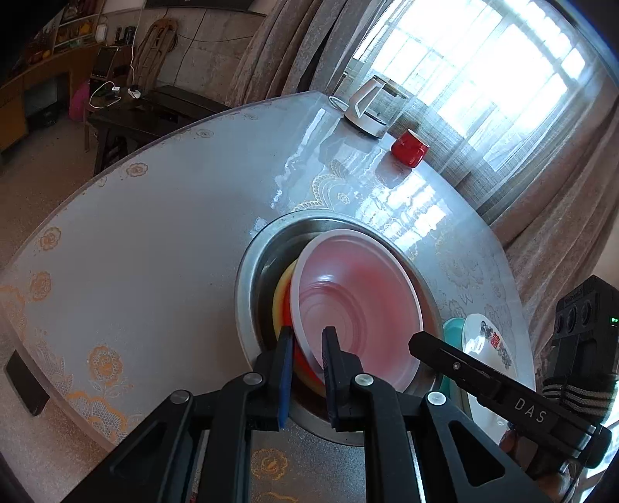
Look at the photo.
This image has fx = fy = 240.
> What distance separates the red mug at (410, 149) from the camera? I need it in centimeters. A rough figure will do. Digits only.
53
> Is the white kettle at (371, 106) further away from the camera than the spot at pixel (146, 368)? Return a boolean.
true
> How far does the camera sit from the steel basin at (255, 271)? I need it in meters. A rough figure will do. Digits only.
0.14
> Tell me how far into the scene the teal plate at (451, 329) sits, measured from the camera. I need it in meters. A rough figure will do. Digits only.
0.25
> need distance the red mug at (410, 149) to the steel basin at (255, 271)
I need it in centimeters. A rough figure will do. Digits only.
59
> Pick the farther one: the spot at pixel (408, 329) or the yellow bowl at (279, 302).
spot at pixel (408, 329)
